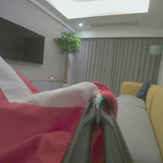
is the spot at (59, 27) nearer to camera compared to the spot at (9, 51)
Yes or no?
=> No
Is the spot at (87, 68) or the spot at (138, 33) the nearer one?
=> The spot at (138, 33)
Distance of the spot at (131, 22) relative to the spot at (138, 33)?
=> 0.40m
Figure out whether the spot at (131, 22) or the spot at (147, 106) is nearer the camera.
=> The spot at (147, 106)
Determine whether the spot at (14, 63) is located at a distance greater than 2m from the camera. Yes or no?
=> Yes
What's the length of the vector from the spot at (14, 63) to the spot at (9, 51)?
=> 0.28m
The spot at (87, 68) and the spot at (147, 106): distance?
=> 2.93m
